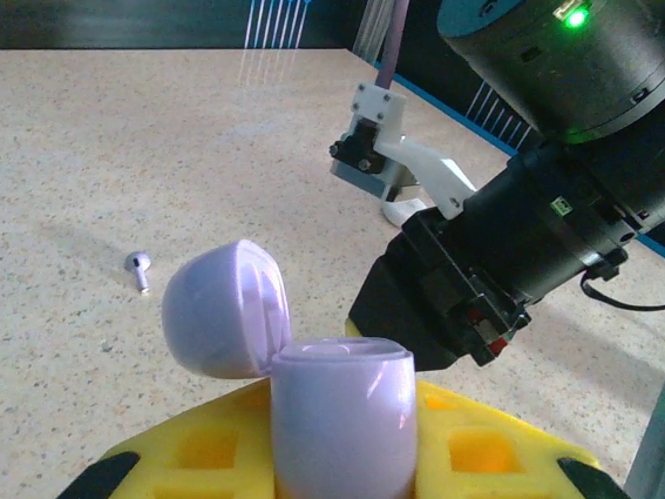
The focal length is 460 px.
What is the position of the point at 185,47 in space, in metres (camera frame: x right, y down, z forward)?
(-0.214, -0.294, 0.658)

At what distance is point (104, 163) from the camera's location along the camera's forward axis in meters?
0.413

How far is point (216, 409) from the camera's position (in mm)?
73

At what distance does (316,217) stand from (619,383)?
0.312 metres

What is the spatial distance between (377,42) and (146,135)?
1.892 ft

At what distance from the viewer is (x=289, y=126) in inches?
22.60

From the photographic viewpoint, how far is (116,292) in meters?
0.316

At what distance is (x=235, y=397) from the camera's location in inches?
3.04

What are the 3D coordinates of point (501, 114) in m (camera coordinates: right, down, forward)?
(0.290, -0.232, 0.772)

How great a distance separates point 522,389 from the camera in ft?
1.181

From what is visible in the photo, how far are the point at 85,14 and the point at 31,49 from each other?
0.245 ft

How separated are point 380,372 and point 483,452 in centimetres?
2.5

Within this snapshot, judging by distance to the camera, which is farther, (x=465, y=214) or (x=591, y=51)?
(x=465, y=214)

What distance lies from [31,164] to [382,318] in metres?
0.341

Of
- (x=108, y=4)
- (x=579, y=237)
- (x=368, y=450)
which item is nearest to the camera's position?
(x=368, y=450)

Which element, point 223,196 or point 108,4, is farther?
point 108,4

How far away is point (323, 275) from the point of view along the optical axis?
390 mm

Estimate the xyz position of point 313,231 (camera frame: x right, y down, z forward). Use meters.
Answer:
(-0.018, -0.017, 0.430)

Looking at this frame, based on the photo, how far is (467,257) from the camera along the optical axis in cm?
19.7

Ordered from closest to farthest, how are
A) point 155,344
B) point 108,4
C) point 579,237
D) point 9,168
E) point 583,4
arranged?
point 583,4, point 579,237, point 155,344, point 9,168, point 108,4

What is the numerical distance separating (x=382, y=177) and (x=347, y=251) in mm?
202

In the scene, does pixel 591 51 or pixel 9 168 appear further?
pixel 9 168

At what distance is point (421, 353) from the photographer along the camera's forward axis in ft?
0.695
